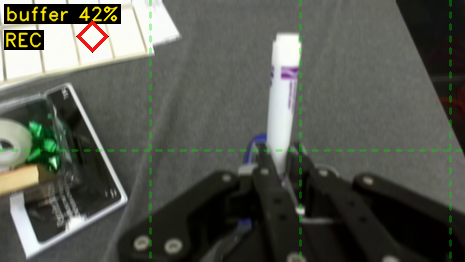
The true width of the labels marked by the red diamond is 4.8 centimetres.
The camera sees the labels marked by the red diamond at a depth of 43.1 centimetres.
